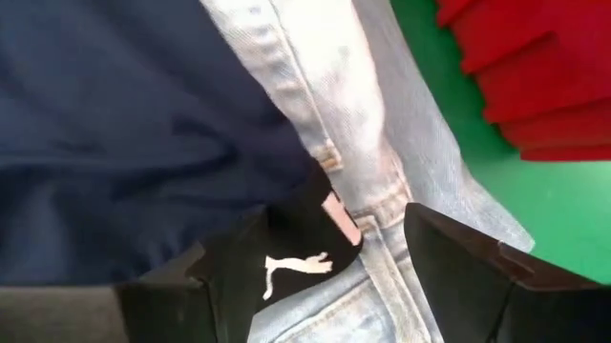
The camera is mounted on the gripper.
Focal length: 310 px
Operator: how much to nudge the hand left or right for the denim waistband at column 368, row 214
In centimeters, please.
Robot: It comes to 1.8 centimeters to the right.
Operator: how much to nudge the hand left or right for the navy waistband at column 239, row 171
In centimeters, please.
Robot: It comes to 3.7 centimeters to the left.
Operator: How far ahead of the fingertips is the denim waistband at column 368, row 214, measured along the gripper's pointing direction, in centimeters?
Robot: It's 2.9 centimeters.
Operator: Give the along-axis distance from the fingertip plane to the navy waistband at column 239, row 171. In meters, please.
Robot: 0.021 meters ahead.
